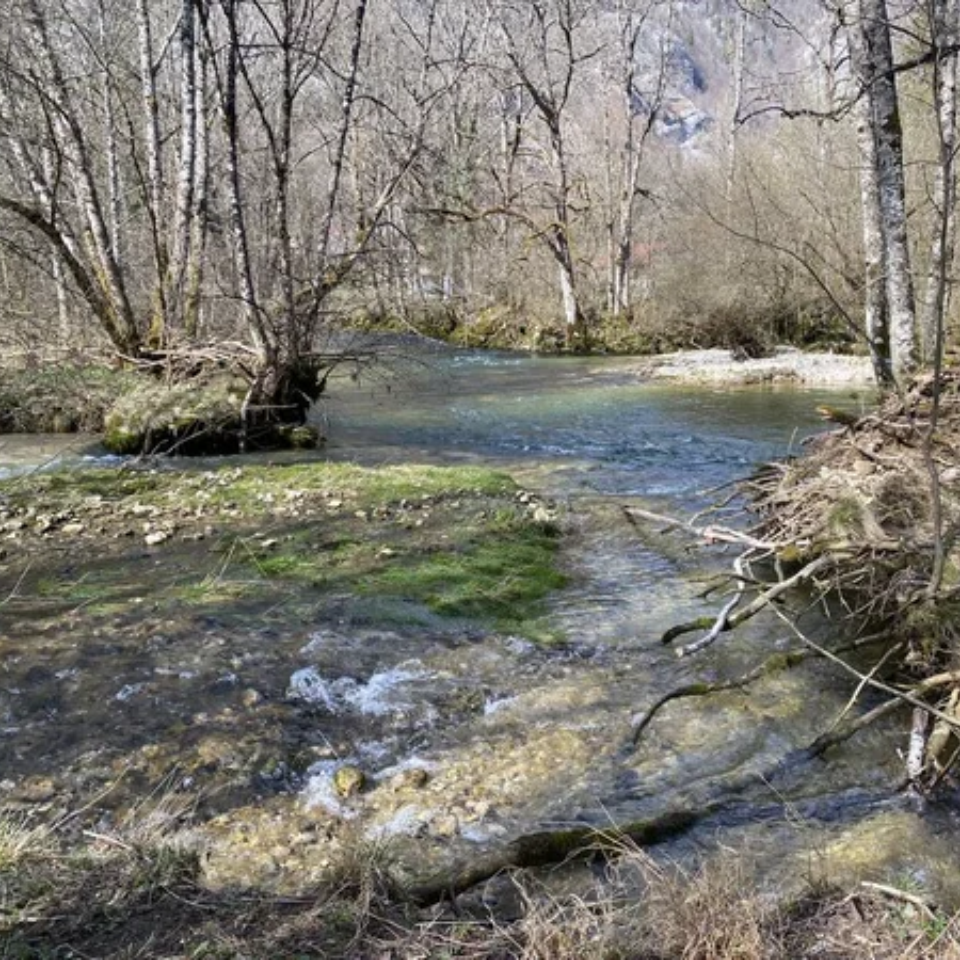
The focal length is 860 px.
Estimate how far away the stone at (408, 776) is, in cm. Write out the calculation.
Edges: (391, 781), (430, 778)
Physical size ≈ 17.3 cm
Size in the image = sqrt((430 - 391)^2 + (781 - 778)^2) = 39 px
Depth = focal length * physical size / size in the image = 860 * 17.3 / 39 = 381.5 cm
